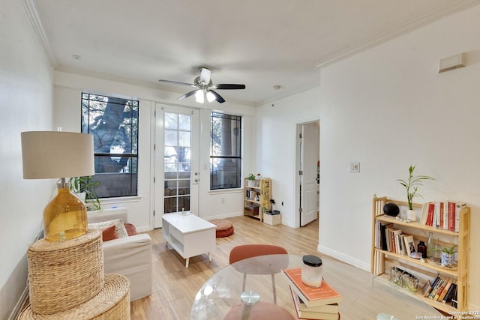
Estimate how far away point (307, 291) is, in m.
1.095
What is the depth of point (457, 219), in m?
1.843
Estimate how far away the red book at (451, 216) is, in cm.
186.9
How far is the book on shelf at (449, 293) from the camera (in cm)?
187.5
